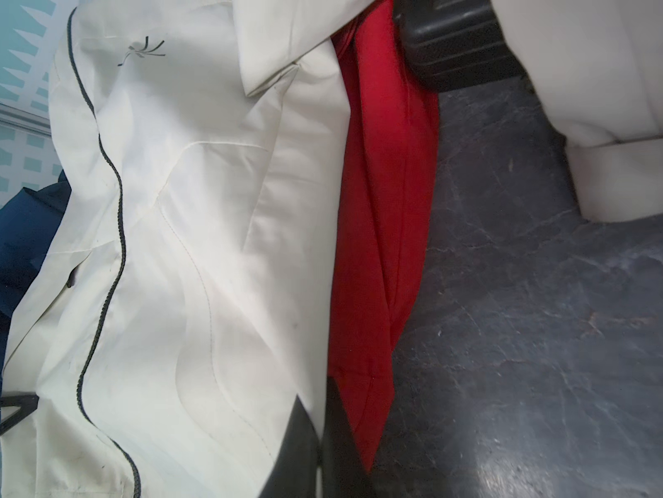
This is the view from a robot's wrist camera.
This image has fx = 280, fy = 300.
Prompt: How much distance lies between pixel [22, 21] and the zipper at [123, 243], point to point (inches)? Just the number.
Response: 22.5

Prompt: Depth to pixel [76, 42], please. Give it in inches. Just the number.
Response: 10.2

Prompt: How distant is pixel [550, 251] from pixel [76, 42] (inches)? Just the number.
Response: 16.9

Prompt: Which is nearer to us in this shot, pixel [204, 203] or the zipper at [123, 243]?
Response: pixel [204, 203]

